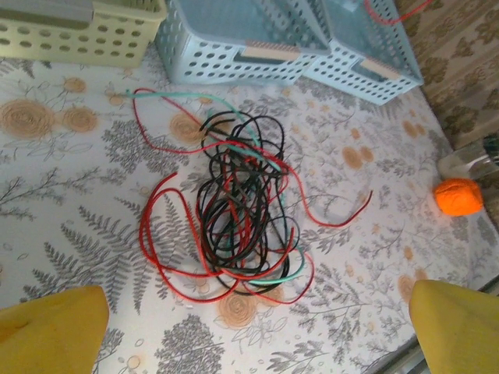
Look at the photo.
Determine the lateral and vertical displacement of the end effector required to align it with the yellow basket at 122,29 in the gripper's frame. Answer in a sentence.
=> To face the yellow basket at 122,29 head-on, the hand should translate 4.8 inches to the left and 3.2 inches up.
What's the straight-line gap from fingertip to the blue basket at 235,42? Answer in a sentence.
=> The distance separating the blue basket at 235,42 from the fingertips is 11.1 inches.
Quick check: fingertips to the yellow basket at 122,29, along the approach axis, how far? Answer in a sentence.
=> The along-axis distance from the fingertips to the yellow basket at 122,29 works out to 9.6 inches.
